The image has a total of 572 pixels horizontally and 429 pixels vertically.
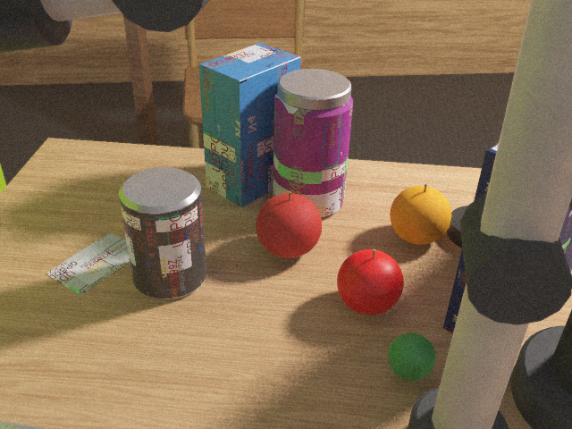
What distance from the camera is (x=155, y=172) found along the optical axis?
58.1cm

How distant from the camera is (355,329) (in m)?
0.574

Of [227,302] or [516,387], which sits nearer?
[516,387]

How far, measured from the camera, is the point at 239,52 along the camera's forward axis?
2.300 ft

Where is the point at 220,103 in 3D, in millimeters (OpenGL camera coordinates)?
(-72, 121, -673)

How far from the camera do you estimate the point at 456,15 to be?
10.504 feet

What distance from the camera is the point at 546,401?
46.9 centimetres

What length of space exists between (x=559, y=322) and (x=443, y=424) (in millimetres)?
218

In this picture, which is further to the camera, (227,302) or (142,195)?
(227,302)

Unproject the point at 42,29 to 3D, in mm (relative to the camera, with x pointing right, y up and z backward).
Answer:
(-132, 100, -334)

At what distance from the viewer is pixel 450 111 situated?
301.5cm

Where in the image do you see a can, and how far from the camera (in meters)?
(164, 231), 0.548 meters

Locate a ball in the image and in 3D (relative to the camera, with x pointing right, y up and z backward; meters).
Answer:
(411, 357), at (0.102, -0.116, -0.503)

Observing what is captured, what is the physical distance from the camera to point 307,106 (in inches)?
24.75

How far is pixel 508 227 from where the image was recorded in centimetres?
32.8

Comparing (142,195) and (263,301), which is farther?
(263,301)

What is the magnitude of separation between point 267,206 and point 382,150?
6.942 ft

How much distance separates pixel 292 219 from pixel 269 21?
5.549 ft

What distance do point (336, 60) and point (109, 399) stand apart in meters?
2.958
